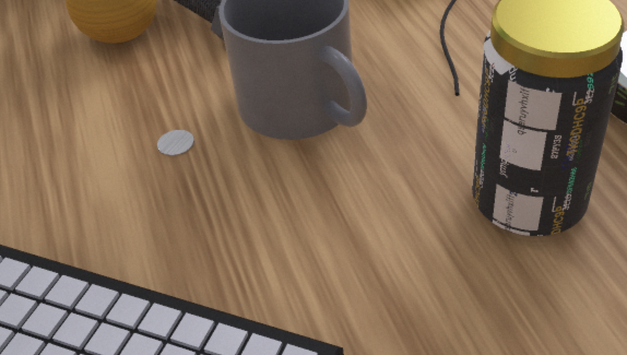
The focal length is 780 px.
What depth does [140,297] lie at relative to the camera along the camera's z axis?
42.1cm

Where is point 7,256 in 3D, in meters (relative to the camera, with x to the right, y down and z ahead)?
(-0.170, 0.044, 0.450)

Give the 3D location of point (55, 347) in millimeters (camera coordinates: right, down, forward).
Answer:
(-128, 84, 401)

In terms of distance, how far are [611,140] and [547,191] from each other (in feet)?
0.36

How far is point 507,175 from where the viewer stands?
0.41m

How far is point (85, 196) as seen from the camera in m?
0.50

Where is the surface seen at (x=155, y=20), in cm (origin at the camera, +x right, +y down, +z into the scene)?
(-12.6, -12.6, 62.9)

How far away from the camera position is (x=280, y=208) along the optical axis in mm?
476

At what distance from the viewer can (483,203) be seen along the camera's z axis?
444 millimetres

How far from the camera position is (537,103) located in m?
0.37

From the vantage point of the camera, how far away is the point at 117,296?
422mm

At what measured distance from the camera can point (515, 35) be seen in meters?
0.36

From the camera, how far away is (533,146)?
1.272 ft
